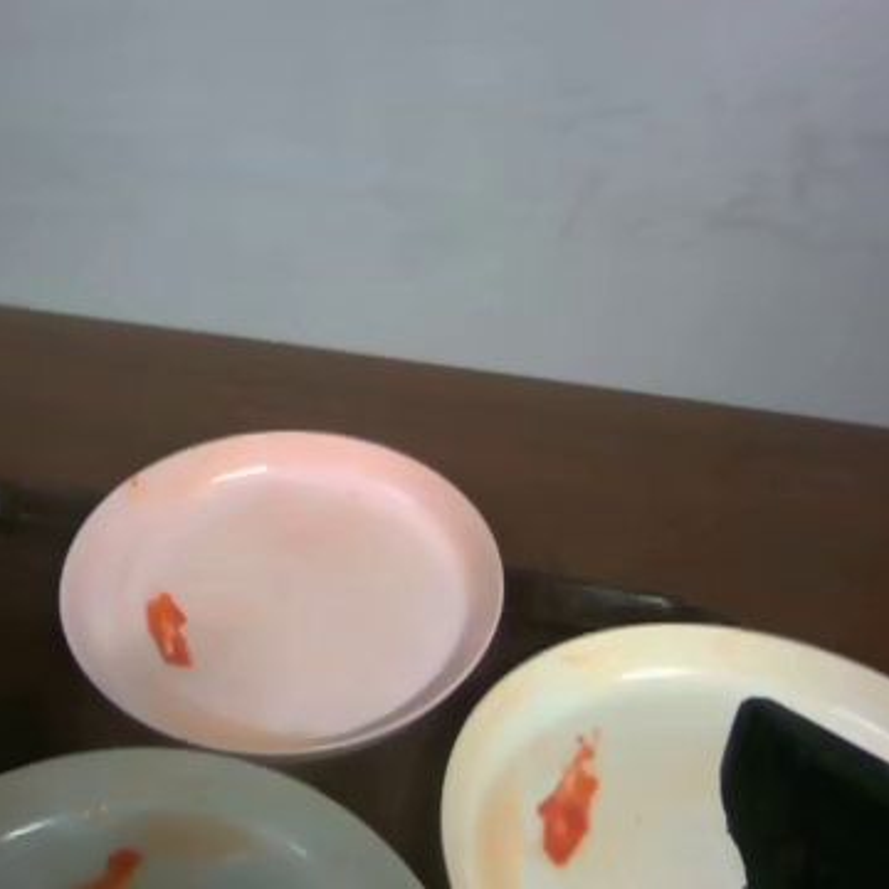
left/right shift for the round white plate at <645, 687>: Right: 0.12 metres
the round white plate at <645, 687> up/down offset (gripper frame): Down: 0.14 metres
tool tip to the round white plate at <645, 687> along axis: 0.17 metres
